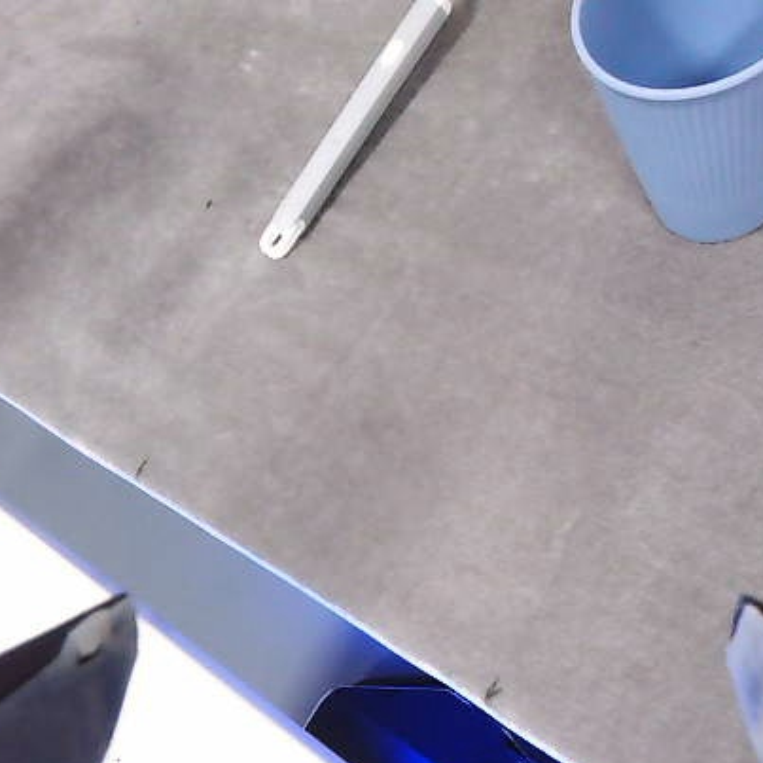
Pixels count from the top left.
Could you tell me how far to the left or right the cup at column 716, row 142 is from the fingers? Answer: Right: 0.096 meters.
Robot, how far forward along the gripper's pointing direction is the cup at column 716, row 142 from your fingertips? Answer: Roughly 0.197 meters.
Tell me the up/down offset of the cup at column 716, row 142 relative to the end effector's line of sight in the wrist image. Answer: Up: 0.065 meters.
